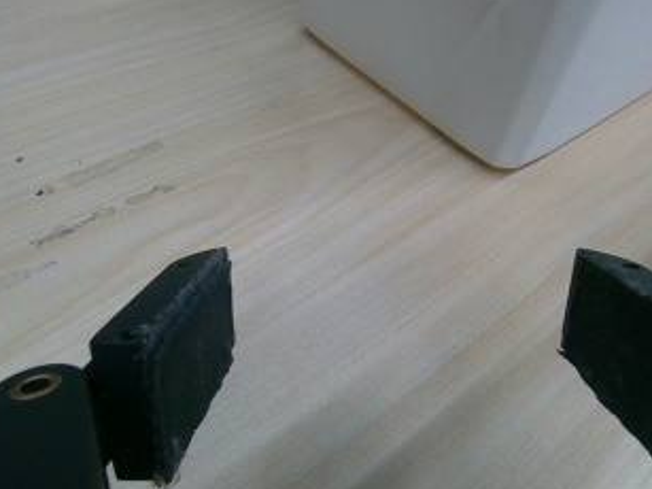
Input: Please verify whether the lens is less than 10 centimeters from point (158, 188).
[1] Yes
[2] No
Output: [2] No
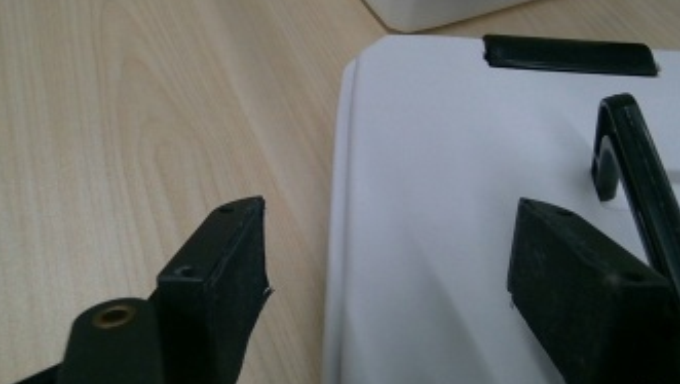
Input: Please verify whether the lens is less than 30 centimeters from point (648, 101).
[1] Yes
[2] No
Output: [1] Yes
